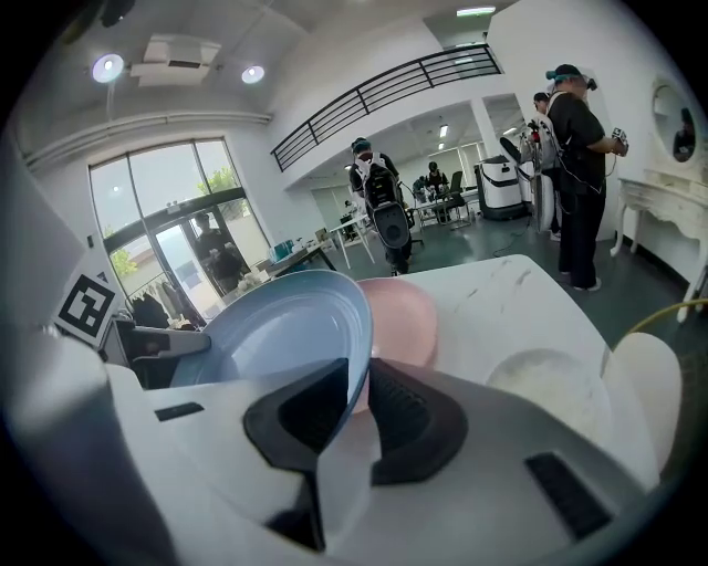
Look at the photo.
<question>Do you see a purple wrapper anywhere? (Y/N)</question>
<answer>N</answer>
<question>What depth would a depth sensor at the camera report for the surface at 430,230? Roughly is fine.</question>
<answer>321 cm</answer>
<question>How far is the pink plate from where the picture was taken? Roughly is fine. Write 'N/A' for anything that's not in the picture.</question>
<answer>23 cm</answer>
